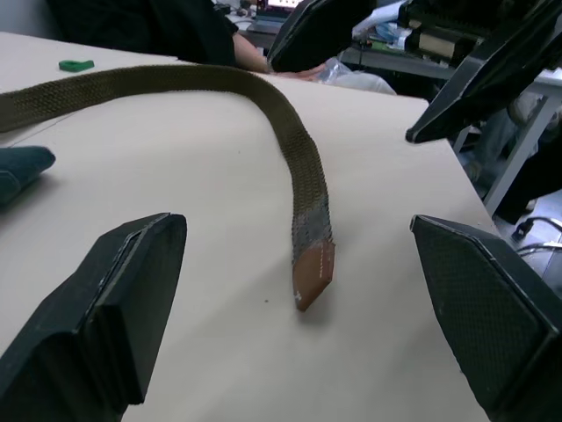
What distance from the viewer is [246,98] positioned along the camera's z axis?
1.414ft

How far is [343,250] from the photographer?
216 millimetres

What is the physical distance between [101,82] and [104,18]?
541 millimetres

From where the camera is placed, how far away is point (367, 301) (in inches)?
7.21

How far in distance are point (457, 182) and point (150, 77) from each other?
1.087 ft

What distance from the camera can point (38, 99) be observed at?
0.306 meters

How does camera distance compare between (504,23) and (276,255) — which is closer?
(504,23)

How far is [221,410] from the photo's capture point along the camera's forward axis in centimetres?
12.8

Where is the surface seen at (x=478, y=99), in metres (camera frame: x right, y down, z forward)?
(0.074, -0.041, 0.125)

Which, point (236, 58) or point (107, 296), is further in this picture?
point (236, 58)

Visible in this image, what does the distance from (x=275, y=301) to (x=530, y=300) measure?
0.130 metres

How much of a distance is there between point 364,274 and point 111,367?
160 mm

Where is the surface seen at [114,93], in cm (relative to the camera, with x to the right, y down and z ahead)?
(-17.3, -12.3, 36.2)

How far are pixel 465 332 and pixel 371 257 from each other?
5.44 inches

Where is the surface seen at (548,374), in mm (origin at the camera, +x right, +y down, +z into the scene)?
(46, 28, 57)

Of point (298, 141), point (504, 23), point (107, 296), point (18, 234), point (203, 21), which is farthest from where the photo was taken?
point (203, 21)

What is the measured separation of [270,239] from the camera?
0.218m

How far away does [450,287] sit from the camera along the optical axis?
0.082 meters

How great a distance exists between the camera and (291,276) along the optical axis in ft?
0.635

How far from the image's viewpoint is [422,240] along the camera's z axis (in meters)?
0.099

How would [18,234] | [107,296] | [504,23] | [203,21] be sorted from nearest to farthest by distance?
[107,296] → [504,23] → [18,234] → [203,21]

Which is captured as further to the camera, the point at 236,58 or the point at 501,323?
the point at 236,58
